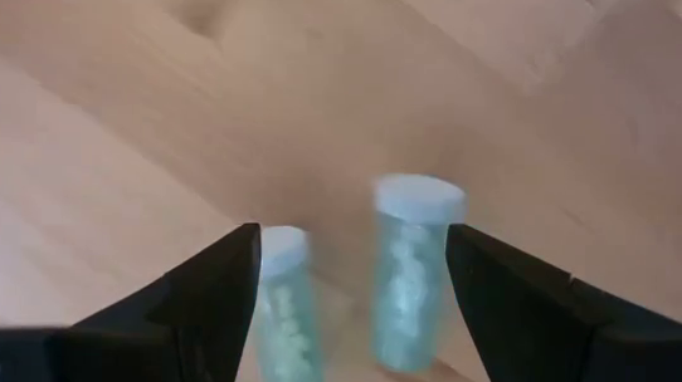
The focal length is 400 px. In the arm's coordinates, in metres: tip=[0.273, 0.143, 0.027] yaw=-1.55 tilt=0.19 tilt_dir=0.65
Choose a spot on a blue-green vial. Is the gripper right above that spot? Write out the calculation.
Blue-green vial: at (419, 202)
Going straight down, the gripper lands at: (361, 197)
Gap right in the picture: about 0.019 m
Gap up in the picture: about 0.002 m
Picture right, in the arm's axes = (cos(yaw), sin(yaw)) = (cos(-1.55), sin(-1.55)) = (0.021, -1.000)
Picture up, in the arm's axes = (-sin(yaw), cos(yaw)) = (1.000, 0.021)
Move = gap right * picture right + gap up * picture up = 0.019 * (0.021, -1.000) + 0.002 * (1.000, 0.021) = (0.002, -0.019) m
Target = tip + move = (0.273, 0.143) + (0.002, -0.019) = (0.275, 0.124) m
Length of the move = sqrt(0.002^2 + (-0.019)^2) = 0.019 m
Lined up (within 0.02 m)? 0.019 < 0.02, so yes
